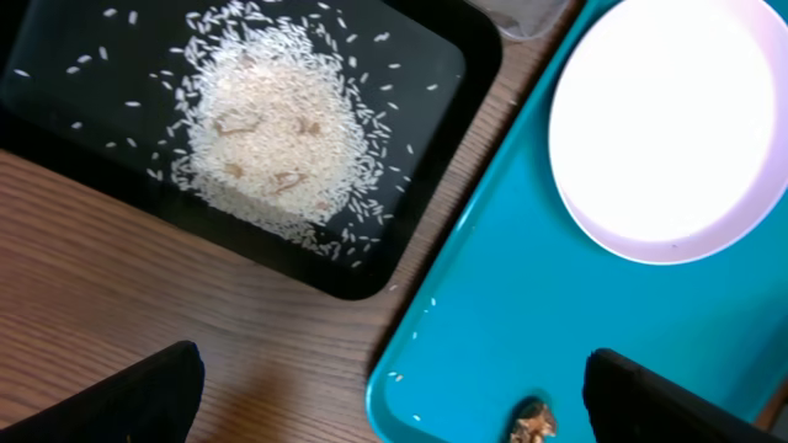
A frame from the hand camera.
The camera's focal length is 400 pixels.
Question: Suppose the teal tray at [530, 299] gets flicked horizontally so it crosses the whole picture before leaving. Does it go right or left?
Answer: left

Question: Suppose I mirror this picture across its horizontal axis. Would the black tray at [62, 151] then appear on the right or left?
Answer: left

